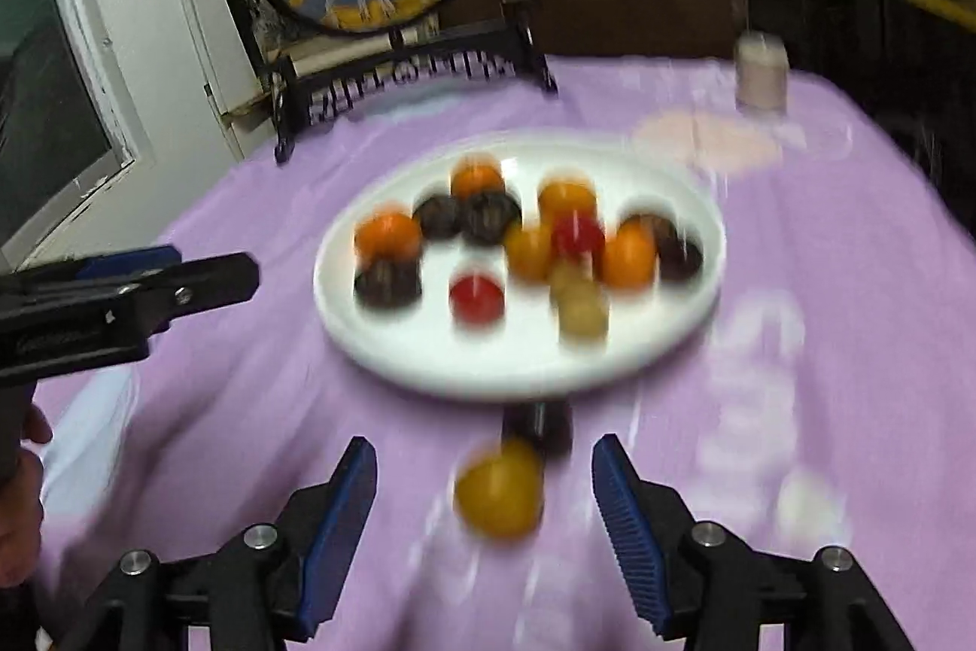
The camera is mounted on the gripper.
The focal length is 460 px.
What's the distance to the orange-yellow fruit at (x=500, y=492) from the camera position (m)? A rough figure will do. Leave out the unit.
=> 0.17
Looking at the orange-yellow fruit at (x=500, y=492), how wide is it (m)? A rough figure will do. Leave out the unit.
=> 0.03
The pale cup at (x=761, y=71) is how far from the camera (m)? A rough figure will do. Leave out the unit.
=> 0.40
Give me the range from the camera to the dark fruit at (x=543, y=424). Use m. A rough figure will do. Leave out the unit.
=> 0.19
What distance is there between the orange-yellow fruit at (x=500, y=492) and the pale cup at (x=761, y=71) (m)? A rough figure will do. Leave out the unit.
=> 0.52
